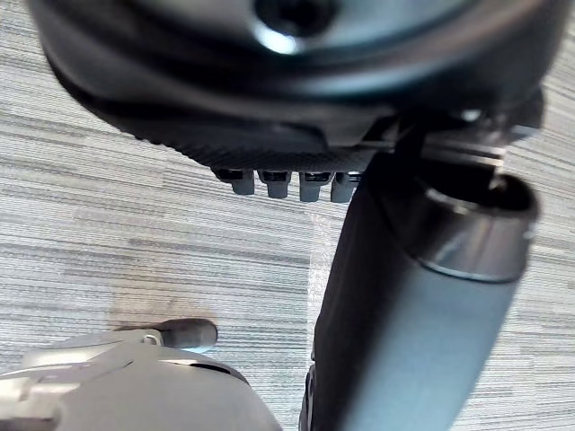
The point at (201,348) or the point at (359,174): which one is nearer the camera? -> the point at (359,174)
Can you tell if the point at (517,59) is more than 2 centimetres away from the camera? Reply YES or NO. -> YES
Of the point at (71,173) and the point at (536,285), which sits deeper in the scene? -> the point at (536,285)
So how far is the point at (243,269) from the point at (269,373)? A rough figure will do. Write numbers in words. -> twenty-one centimetres
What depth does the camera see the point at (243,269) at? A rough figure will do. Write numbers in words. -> fifty-three centimetres
